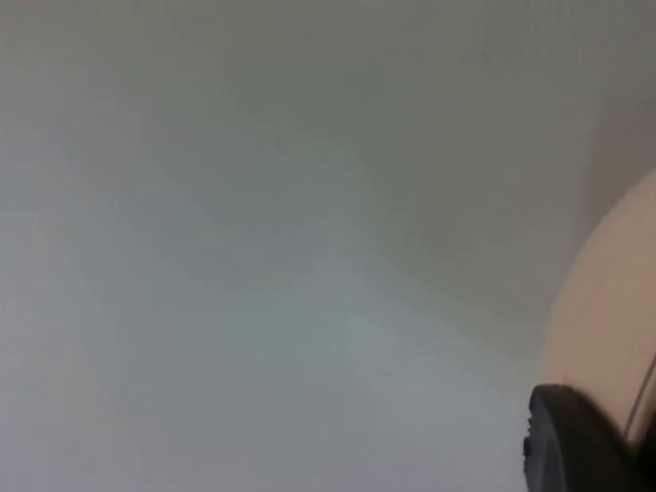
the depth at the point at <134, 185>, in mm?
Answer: 203 millimetres
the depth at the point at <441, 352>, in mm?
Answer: 227 millimetres
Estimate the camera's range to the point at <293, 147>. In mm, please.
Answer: 204 millimetres
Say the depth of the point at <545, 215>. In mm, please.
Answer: 216 millimetres
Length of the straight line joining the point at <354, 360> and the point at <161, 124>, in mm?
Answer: 103 millimetres
